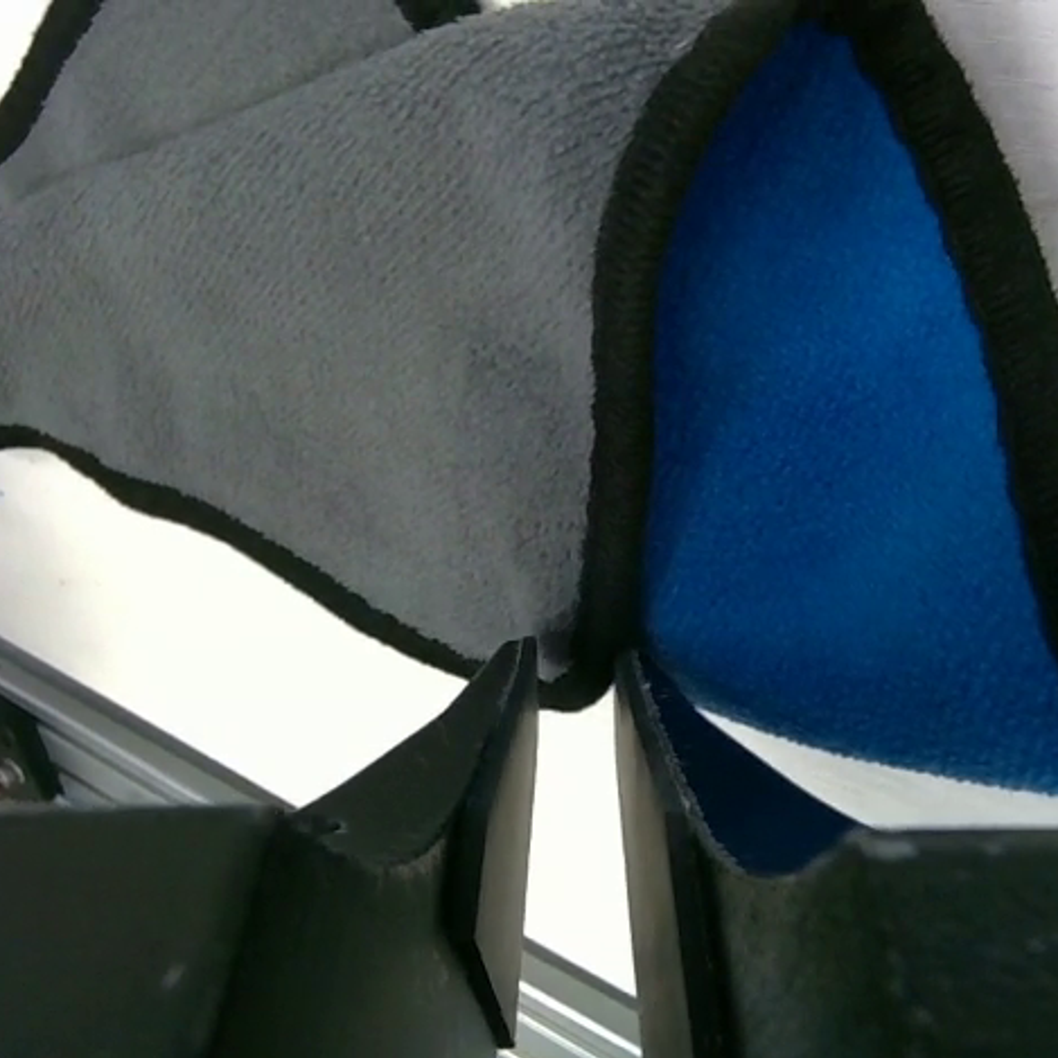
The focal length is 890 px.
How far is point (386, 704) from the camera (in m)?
0.24
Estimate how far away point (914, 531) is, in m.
0.12
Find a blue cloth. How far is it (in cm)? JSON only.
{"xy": [842, 603], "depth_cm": 12.1}
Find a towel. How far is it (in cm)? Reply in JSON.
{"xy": [596, 328], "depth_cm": 12.4}
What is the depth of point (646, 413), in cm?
12.6
